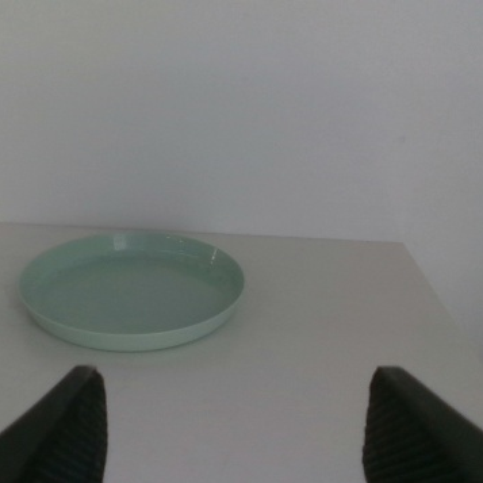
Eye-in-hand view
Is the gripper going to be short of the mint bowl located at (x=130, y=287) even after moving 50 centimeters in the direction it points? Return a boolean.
False
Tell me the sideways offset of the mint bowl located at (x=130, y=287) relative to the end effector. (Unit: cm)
Just about 7.4 centimeters left.
